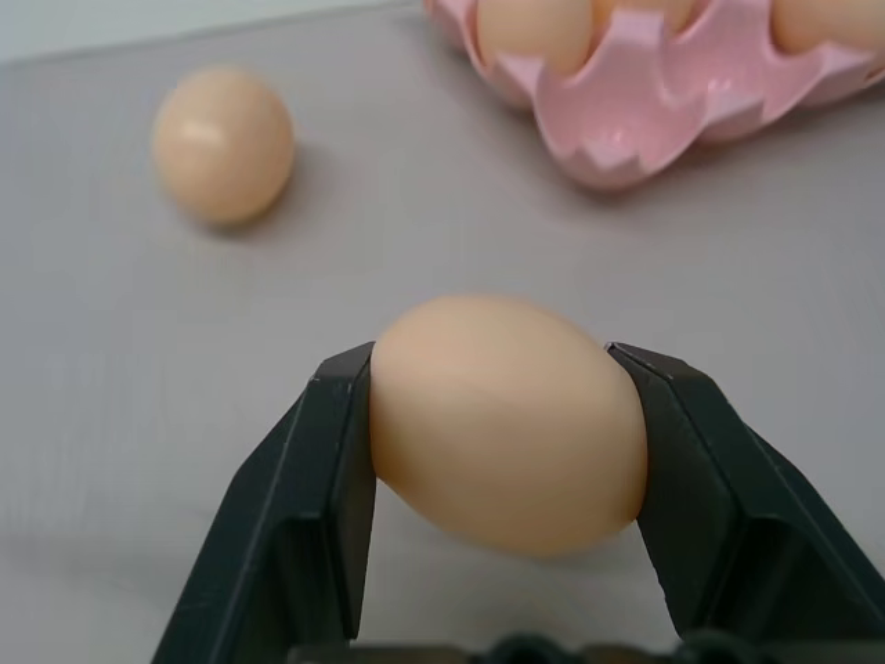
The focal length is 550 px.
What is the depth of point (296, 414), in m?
0.074
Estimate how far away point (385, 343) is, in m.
0.088
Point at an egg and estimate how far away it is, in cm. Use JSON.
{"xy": [508, 422], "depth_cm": 7.6}
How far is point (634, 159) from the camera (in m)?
0.158
